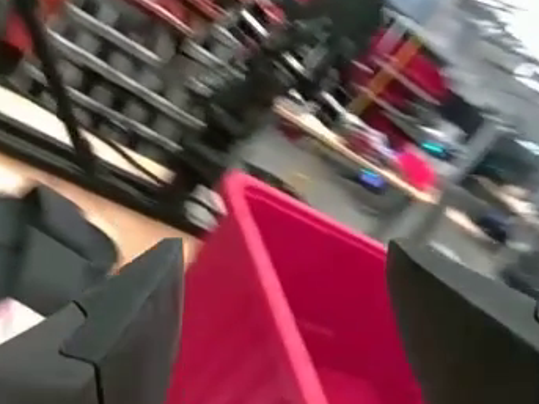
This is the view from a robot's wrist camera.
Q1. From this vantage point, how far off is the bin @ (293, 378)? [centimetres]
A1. 31.6 cm.

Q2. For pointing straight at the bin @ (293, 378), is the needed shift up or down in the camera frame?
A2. Down.

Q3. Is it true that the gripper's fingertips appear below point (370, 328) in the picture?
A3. No.

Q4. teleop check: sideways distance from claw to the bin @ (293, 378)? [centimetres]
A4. 2.6 cm right.

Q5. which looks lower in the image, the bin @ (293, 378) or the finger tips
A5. The bin @ (293, 378).

